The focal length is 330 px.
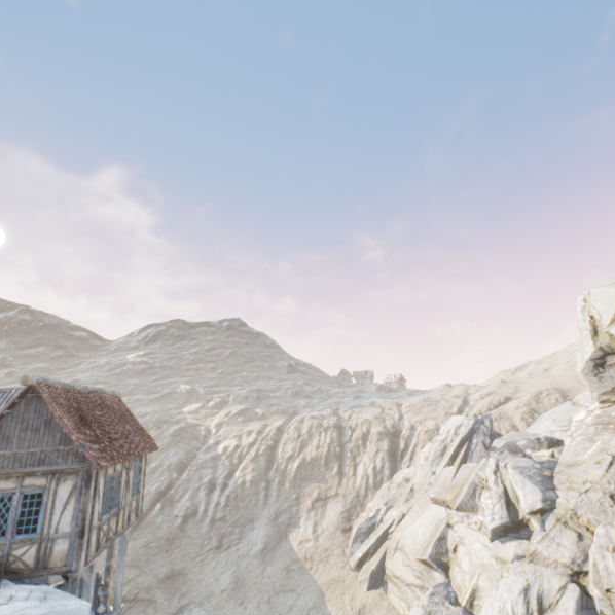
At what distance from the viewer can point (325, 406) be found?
63.7m

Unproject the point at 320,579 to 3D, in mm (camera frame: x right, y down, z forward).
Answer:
(1006, 21213, 25112)

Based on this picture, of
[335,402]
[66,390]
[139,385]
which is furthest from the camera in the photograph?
[139,385]

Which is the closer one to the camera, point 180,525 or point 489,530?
point 489,530

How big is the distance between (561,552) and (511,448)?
8.97 metres

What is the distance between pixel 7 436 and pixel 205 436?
42.0m

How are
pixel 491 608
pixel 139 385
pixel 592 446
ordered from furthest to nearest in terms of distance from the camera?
pixel 139 385, pixel 592 446, pixel 491 608

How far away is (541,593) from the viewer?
15.8m

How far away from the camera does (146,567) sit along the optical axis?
2695 centimetres

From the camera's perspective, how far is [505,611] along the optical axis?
1569cm

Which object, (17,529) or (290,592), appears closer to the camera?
(17,529)

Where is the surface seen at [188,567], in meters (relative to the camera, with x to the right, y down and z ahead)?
(-9.94, 21.90, 27.30)

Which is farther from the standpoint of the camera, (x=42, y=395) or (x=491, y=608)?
(x=491, y=608)

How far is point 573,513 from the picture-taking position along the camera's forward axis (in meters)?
17.9

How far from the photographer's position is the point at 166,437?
4834 cm

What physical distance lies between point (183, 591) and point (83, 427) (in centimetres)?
2180

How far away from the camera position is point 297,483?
37623 mm

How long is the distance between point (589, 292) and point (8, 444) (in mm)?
35476

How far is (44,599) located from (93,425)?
5.49 m

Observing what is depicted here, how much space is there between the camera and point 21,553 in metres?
10.3

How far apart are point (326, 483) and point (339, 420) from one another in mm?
15581

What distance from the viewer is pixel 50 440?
1121cm

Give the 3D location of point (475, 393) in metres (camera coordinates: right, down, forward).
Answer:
(29.35, 15.29, 56.76)
